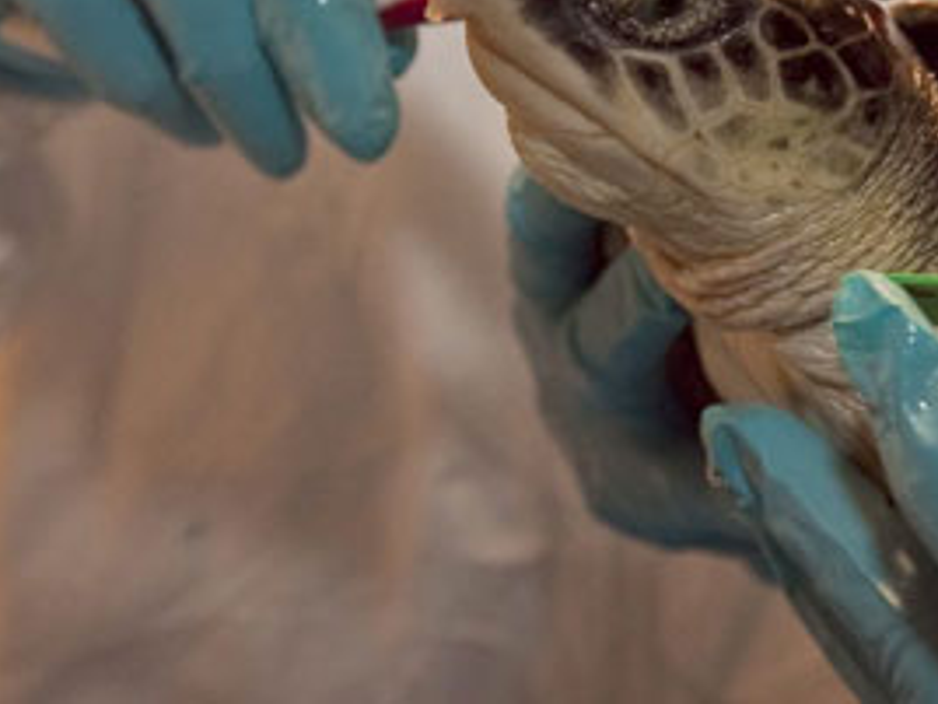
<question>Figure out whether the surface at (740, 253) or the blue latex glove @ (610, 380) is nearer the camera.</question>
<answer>surface at (740, 253)</answer>
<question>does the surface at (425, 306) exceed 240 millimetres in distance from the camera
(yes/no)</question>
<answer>Yes</answer>
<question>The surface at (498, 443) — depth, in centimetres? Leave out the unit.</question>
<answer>48.3</answer>
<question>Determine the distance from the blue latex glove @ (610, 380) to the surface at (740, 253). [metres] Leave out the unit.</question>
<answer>0.117</answer>
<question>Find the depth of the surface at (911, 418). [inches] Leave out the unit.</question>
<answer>11.4</answer>
